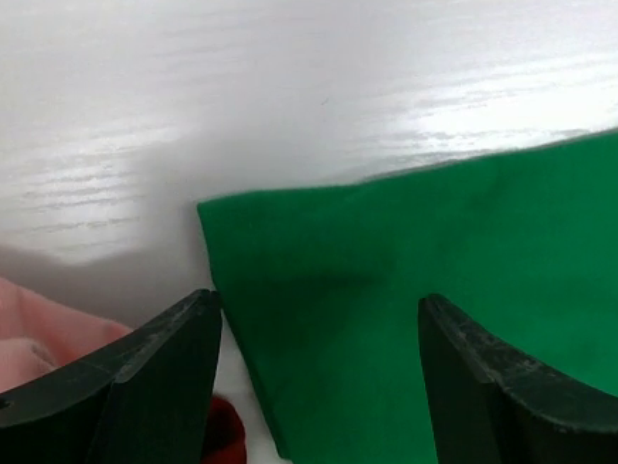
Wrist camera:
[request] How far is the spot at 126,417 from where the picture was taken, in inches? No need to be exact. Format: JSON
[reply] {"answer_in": 3}
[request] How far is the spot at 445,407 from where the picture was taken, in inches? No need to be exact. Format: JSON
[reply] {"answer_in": 4}
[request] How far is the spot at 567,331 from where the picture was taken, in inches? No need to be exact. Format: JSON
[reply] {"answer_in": 7}
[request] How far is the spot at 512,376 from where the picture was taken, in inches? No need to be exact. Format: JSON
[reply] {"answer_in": 3}
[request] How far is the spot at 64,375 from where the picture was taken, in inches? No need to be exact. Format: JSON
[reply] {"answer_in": 4}
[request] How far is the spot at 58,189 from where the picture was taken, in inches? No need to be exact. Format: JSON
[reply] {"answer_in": 6}
